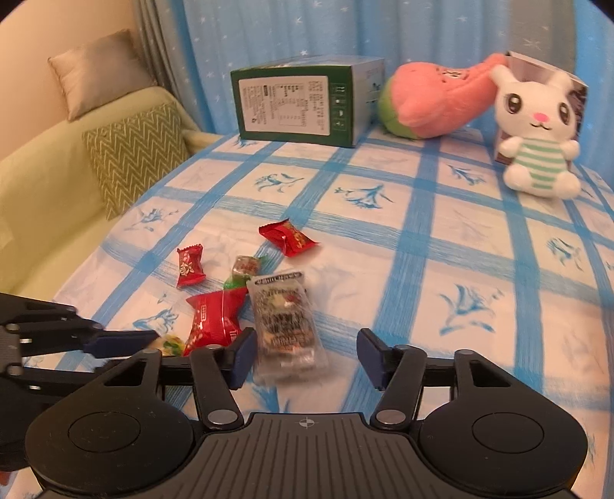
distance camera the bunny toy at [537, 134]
I'd say 9.6in.
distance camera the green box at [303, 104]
I'd say 14.8in.
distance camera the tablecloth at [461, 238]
I'd say 9.8in.
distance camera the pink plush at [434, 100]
I'd say 13.3in.
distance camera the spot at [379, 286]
I'd say 8.8in.
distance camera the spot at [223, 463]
I'd say 1.7in.
